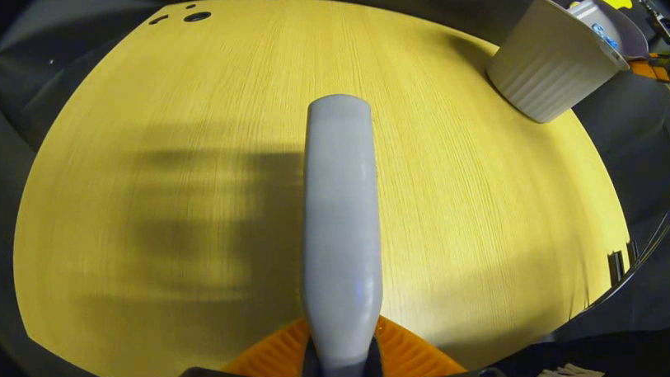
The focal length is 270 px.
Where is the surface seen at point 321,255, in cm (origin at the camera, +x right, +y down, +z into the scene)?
(-0.5, 2.7, 9.1)

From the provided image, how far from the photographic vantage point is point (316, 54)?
0.777 feet

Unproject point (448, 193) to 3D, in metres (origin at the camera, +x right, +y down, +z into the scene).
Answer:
(0.089, 0.004, 0.193)

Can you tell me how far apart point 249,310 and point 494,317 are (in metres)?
0.180

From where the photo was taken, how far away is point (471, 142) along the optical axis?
22.3 cm

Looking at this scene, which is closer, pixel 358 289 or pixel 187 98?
pixel 358 289

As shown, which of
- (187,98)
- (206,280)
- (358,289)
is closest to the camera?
(358,289)

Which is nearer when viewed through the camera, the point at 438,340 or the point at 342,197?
the point at 342,197

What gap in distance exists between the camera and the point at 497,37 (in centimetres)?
35.6

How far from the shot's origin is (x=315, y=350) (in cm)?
8.9

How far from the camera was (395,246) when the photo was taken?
0.168 m

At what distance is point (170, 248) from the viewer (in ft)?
0.460

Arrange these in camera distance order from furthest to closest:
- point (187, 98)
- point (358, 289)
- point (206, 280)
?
point (187, 98) → point (206, 280) → point (358, 289)

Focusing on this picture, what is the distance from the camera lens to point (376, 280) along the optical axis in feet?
0.291

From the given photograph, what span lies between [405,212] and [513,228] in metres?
0.110

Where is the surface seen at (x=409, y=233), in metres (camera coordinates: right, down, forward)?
(0.051, 0.035, 0.174)

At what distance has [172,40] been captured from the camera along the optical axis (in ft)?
0.716

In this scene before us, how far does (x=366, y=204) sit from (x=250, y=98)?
156mm

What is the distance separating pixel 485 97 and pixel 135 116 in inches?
14.60

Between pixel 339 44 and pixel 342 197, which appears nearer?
pixel 342 197

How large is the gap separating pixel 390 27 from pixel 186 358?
0.452m

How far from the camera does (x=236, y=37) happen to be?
0.763 feet

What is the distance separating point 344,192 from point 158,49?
0.963 feet
